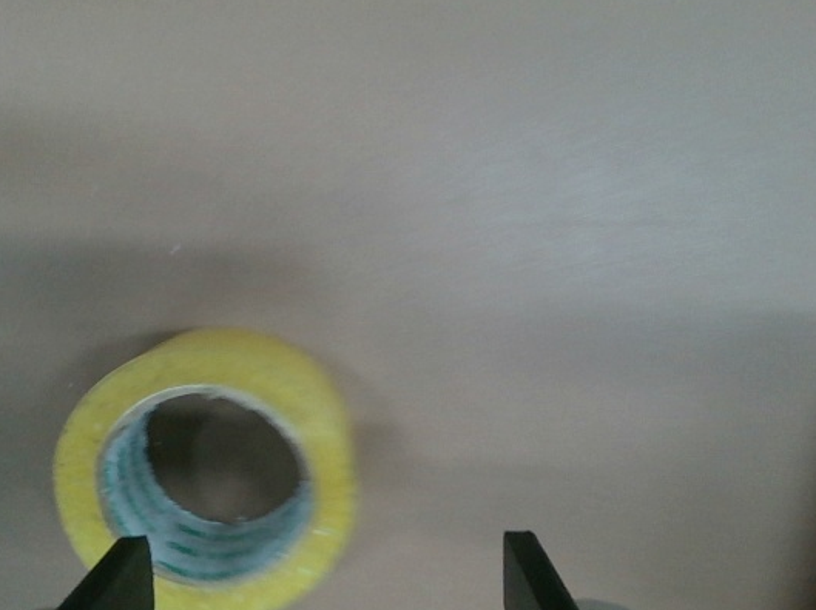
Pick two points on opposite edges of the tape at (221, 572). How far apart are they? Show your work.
Physical size ≈ 10.7 cm
Edges: (55, 493), (351, 462)
Size in the image = sqrt((351 - 55)^2 + (493 - 462)^2) = 298 px
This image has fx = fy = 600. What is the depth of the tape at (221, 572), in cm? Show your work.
Depth = focal length * physical size / size in the image = 600 * 10.7 / 298 = 21.5 cm
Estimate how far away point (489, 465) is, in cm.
26.7
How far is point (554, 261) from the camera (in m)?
0.253
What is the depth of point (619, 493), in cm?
27.1
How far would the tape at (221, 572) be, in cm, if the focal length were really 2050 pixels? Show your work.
Depth = focal length * physical size / size in the image = 2050 * 10.7 / 298 = 73.6 cm
